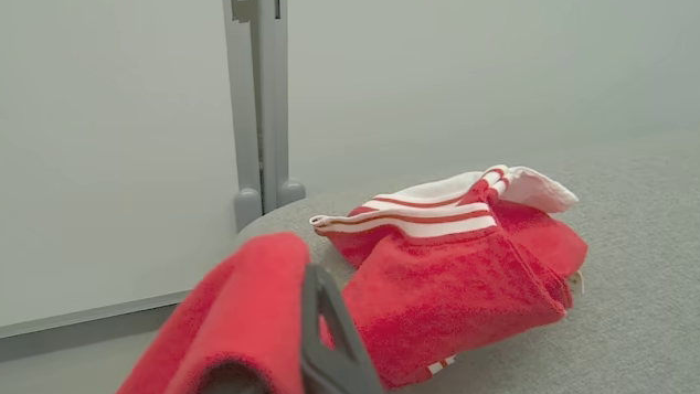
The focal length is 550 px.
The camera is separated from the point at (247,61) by 725 mm.
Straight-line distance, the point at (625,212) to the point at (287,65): 457 mm.
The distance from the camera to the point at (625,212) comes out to 461 mm.
